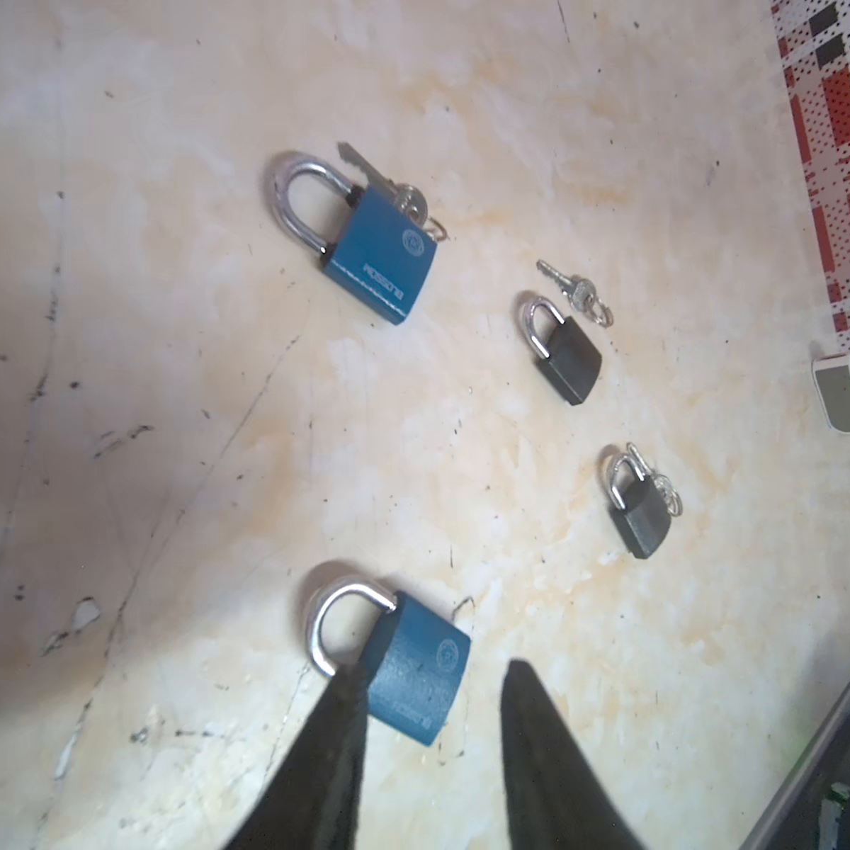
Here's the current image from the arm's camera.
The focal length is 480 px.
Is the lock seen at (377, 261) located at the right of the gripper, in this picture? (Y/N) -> N
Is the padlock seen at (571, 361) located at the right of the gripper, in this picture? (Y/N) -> Y
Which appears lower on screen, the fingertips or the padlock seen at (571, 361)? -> The fingertips
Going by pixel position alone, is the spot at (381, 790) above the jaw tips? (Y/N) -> N
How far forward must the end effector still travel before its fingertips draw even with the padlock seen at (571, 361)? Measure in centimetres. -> Roughly 15.9 centimetres
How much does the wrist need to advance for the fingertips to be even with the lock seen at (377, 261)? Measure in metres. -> Roughly 0.120 metres
